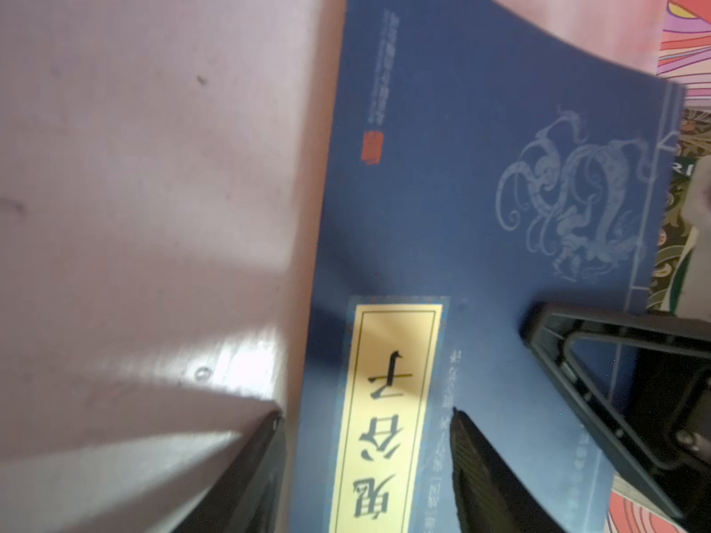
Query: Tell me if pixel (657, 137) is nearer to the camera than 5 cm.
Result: no
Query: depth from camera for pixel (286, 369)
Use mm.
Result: 91 mm
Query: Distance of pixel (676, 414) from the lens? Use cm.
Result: 11.3 cm
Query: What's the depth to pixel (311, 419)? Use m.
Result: 0.096 m
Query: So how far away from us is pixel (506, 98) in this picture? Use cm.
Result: 10.0 cm
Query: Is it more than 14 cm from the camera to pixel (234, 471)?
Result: no
